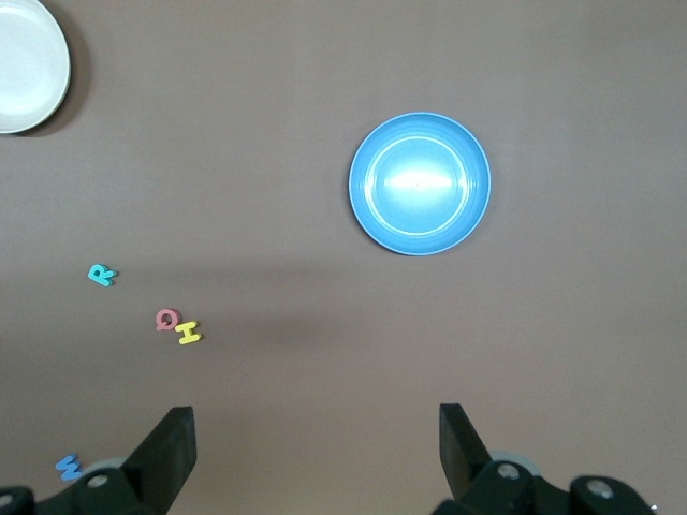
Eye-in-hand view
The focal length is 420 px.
the spot at pixel 117,152 camera distance (centimeters)	60.3
the spot at pixel 394,175 camera distance (centimeters)	59.5
the spot at pixel 160,199 camera distance (centimeters)	60.9
the spot at pixel 76,267 camera distance (centimeters)	62.2
